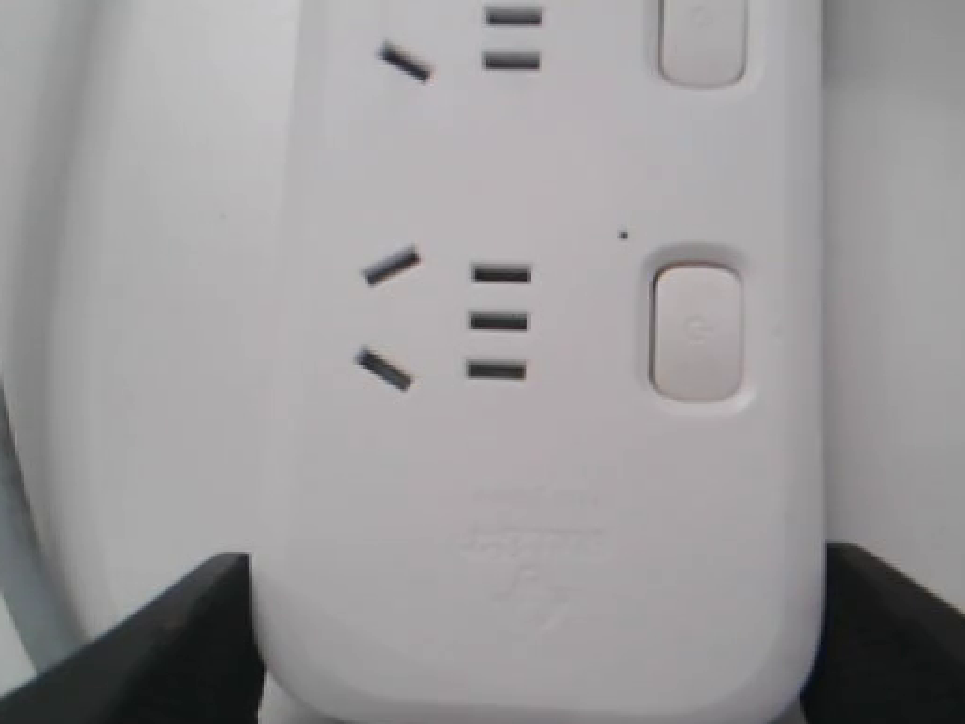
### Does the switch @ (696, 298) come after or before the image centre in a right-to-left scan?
before

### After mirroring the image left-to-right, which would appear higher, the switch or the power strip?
the switch

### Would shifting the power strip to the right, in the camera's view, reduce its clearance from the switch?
yes

